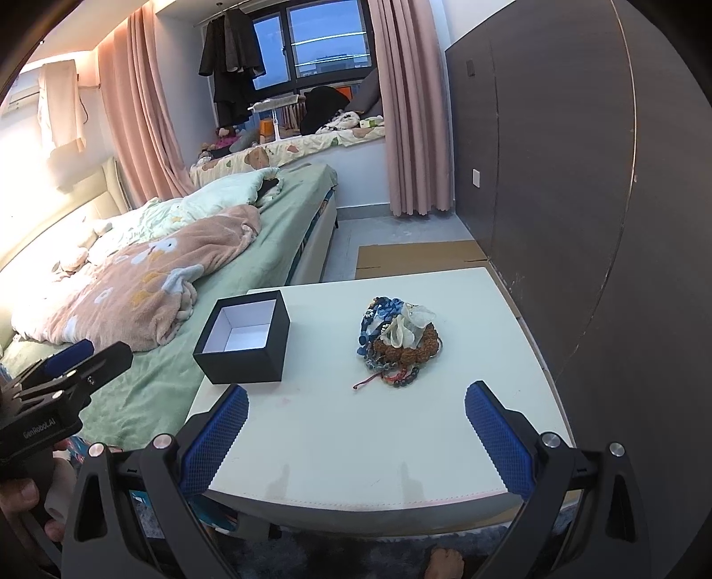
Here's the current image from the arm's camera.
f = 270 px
What distance separates the spot at (137, 326) from the camera? Reply in plain English. -> Depth: 0.39 m.
Find the distance between the spot at (309, 161) and the spot at (380, 239). Reply in plain English. -> Roughly 0.75 m.
For the spot at (380, 239) and the spot at (306, 91), which is farther from the camera? Reply in plain English. -> the spot at (306, 91)
From the camera, how far is the spot at (309, 161)? Reply in plain English. -> Around 1.67 m.
Is the spot at (183, 323) more distant from the camera than 0.82 m? -> no
Give me the range from the camera to the spot at (442, 468). Reply in plain English. -> 0.21 m, roughly.
How far away from the viewer does the spot at (163, 161) sit? Reply in plain English. -> 1.50 m.
